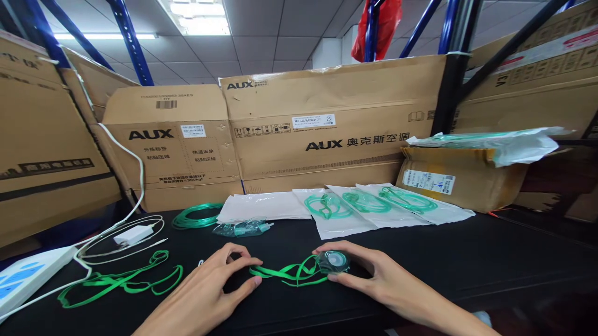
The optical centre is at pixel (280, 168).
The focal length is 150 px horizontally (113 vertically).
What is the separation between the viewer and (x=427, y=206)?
1.384 feet

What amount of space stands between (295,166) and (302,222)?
23.2 centimetres

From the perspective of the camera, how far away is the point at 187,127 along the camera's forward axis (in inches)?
17.70

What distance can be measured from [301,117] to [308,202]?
0.360 m

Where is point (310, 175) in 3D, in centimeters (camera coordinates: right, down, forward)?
(10.9, 3.1, 52.8)

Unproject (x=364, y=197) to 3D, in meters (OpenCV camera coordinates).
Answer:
(0.277, 0.123, 0.483)

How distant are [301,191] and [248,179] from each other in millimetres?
200

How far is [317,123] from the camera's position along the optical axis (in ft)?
1.581

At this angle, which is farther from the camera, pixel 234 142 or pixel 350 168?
pixel 350 168

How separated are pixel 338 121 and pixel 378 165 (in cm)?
27.4

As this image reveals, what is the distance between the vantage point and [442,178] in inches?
17.16

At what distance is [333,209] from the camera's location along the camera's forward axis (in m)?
0.431

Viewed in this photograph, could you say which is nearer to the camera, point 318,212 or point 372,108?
point 318,212

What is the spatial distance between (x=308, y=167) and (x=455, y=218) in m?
0.398

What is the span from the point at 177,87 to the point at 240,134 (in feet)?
0.926

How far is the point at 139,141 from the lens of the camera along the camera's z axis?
0.451m

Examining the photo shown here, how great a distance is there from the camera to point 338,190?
525 mm

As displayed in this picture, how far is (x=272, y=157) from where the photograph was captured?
499 millimetres

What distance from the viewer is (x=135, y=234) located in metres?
0.366

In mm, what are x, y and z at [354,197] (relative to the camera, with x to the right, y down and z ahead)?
(243, 125, 482)

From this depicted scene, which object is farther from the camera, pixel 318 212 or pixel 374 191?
pixel 374 191
